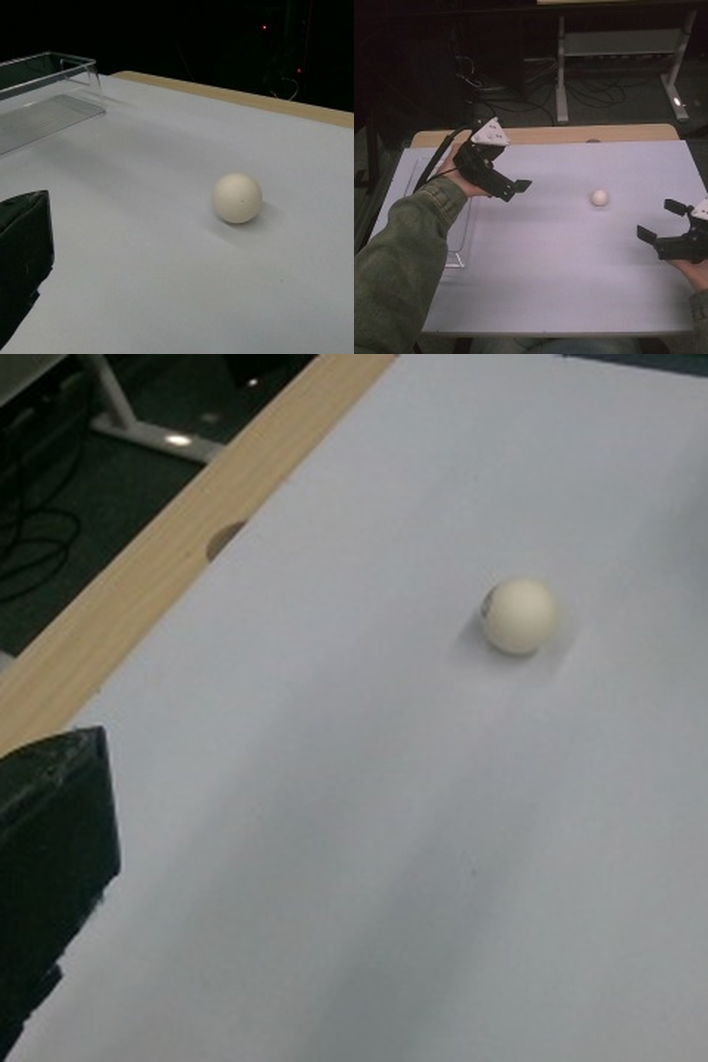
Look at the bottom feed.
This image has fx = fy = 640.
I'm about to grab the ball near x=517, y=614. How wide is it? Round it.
4 cm.
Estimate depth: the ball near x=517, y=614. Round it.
32 cm.
